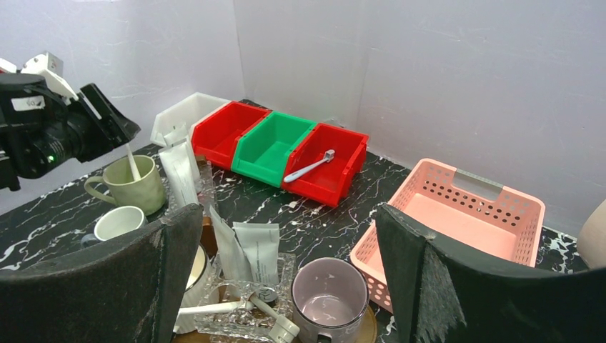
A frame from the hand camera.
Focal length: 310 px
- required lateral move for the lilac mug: right
